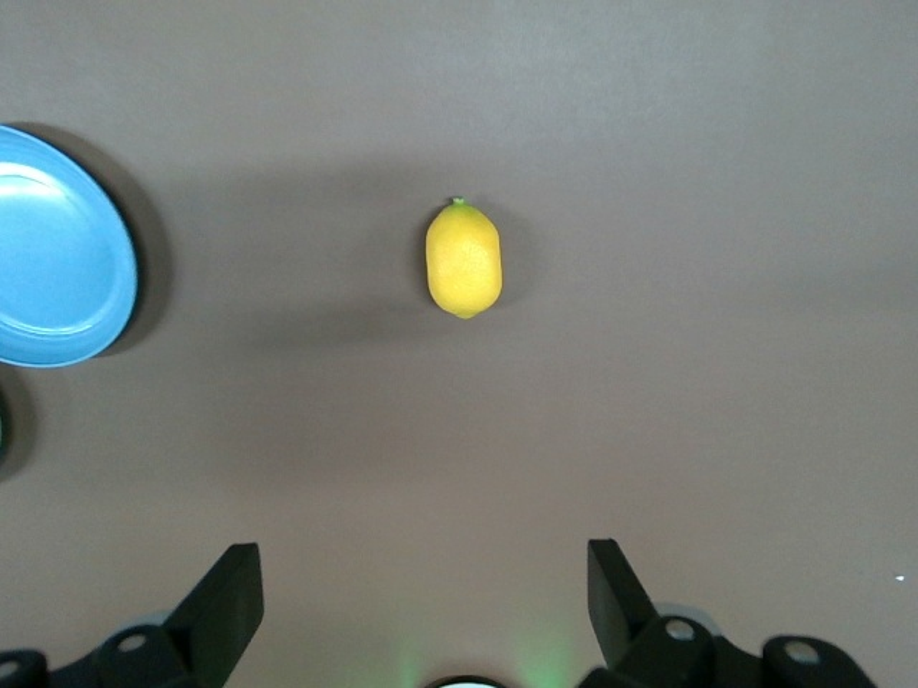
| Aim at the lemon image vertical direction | up |
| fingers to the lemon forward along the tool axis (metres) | 0.25 |
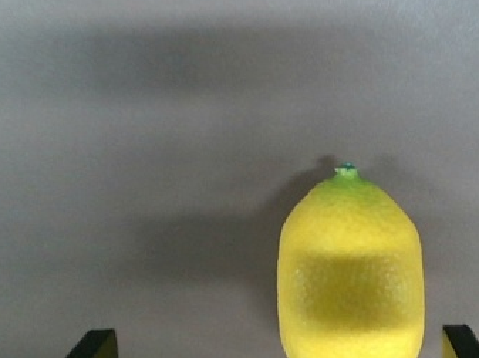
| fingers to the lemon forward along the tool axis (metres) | 0.03 |
